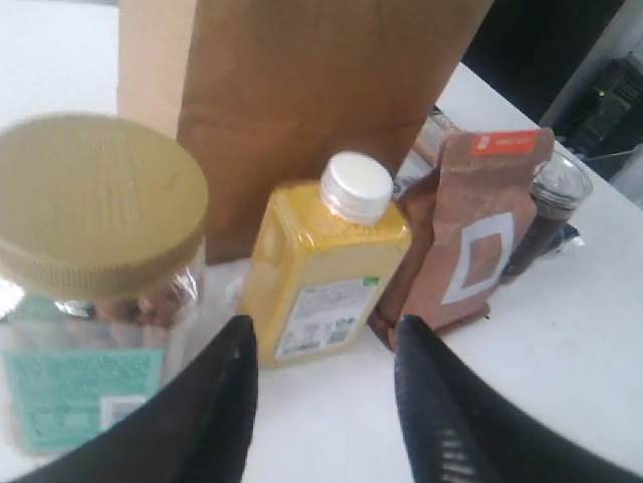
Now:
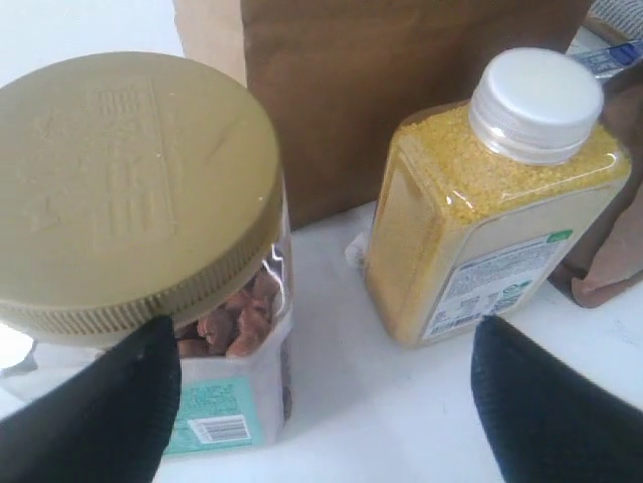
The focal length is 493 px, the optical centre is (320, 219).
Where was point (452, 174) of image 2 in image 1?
[305, 222]
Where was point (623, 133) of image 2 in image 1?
[417, 223]
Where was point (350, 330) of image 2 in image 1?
hidden
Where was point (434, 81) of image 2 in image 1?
[306, 169]
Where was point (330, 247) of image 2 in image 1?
[212, 285]
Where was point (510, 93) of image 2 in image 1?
[343, 177]
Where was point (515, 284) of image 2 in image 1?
[344, 318]
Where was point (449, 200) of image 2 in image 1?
[300, 238]
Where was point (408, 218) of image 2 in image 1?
[273, 252]
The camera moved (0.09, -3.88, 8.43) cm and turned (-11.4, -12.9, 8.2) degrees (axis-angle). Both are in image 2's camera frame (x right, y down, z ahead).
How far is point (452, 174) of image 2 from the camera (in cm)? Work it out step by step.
Same point in image 1: (305, 222)
Lens distortion: small
With the camera's turn undone = (305, 222) rotated by (11.4, 12.9, -8.2) degrees = (411, 116)
Shift in y = 116 - 174 = -58 px
Pixels from centre = 116 - 219 = -103 px
Depth = (focal length · move down - pixels from centre · move ahead) / shift = (493 · (-3.88) - (-103) · 8.43) / (-58) = (-1912.84 - (-868.29)) / (-58) = -1044.55 / (-58) = 18.0 cm
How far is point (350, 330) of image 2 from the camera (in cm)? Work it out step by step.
Same point in image 1: hidden, so can't triangulate
Depth by eye ≈ 27.5 cm
